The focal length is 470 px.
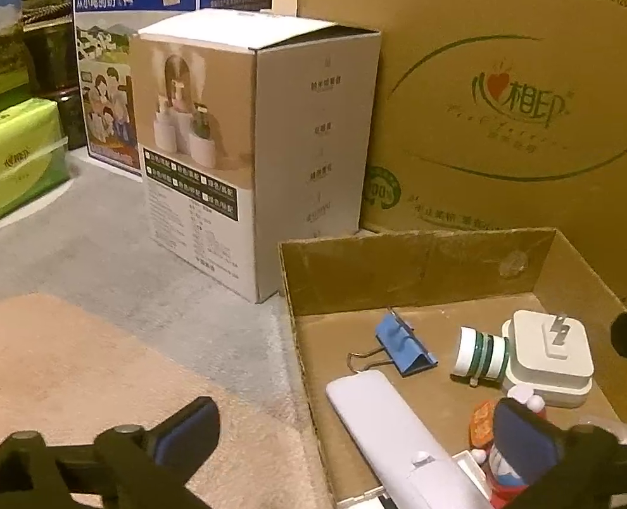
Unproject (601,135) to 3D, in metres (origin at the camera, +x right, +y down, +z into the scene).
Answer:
(0.195, -0.086, 0.275)

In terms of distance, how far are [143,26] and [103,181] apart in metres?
0.18

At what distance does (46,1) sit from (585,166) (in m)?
1.44

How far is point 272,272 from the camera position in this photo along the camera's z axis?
1.106 ft

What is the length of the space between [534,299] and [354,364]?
0.17 m

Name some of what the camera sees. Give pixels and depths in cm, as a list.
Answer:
- white plug adapter (551, 356): 26.4 cm
- white-and-green cap (481, 354): 27.0 cm
- shallow cardboard box (421, 261): 31.7 cm
- blue binder clip (405, 345): 28.8 cm
- large tissue carton (560, 78): 27.3 cm
- white remote (402, 445): 22.4 cm

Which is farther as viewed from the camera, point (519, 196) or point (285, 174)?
point (519, 196)

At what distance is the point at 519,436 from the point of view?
0.11 m

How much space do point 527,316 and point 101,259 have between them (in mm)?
338

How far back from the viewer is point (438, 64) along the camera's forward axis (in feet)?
1.05

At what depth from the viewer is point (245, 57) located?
24.3 cm

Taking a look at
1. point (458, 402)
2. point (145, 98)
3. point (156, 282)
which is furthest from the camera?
point (156, 282)

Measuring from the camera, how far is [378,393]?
259 millimetres

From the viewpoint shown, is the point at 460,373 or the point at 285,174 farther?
the point at 285,174

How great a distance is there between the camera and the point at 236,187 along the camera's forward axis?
0.965ft

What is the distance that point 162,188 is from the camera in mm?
352

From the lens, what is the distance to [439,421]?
0.26 m

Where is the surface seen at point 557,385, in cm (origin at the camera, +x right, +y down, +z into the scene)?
(15.2, 8.1, 26.0)
